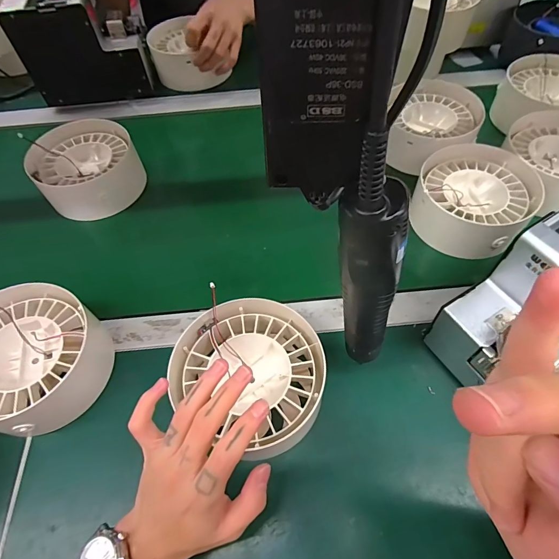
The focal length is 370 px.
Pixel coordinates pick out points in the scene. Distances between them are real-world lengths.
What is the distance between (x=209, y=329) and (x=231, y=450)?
0.16 meters

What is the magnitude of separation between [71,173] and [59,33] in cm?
25.9

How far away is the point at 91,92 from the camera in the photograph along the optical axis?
0.70 metres

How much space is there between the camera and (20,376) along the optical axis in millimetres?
371

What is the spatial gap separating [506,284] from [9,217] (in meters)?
0.88

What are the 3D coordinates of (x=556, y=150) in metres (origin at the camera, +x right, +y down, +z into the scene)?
(0.384, -0.177, 0.511)

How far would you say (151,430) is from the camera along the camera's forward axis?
0.876 ft

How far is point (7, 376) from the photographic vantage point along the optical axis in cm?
36.5

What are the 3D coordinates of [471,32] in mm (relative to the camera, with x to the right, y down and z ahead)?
(360, -460, 704)

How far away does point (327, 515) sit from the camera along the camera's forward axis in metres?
0.32

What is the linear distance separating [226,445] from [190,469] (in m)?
0.04

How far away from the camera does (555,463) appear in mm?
108

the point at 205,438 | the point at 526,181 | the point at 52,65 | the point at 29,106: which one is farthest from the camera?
the point at 29,106

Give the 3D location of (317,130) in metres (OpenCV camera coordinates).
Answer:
(0.016, -0.062, 0.157)

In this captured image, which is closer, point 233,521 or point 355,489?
point 233,521

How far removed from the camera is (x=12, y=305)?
394 mm

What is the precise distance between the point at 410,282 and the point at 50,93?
2.314 feet

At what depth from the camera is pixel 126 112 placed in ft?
2.28

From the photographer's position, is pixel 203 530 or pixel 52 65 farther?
pixel 52 65

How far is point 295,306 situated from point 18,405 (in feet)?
0.94

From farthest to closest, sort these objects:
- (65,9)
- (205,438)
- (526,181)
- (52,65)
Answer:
(52,65)
(65,9)
(526,181)
(205,438)

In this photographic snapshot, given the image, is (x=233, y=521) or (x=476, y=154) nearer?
(x=233, y=521)

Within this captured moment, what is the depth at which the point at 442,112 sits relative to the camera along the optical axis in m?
0.56
